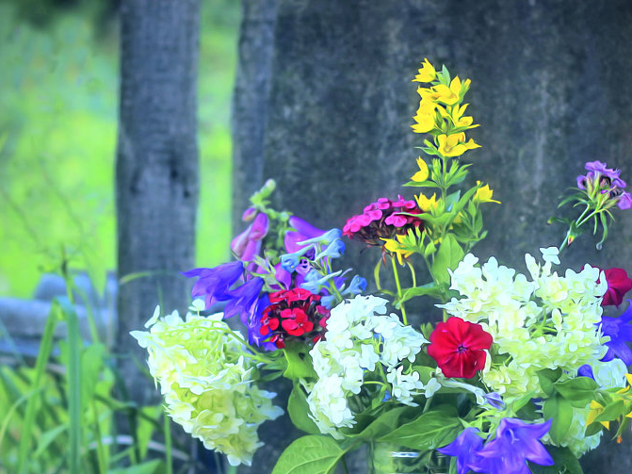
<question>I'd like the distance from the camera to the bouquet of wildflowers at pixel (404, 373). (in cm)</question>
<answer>110.3 cm</answer>
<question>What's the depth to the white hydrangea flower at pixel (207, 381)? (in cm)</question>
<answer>109.6 cm</answer>
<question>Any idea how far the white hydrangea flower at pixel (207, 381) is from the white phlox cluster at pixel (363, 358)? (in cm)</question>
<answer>12.8 cm</answer>
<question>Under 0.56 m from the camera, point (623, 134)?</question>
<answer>no</answer>
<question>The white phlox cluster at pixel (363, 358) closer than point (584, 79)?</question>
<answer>yes</answer>
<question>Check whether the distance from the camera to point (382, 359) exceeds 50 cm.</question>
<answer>yes</answer>
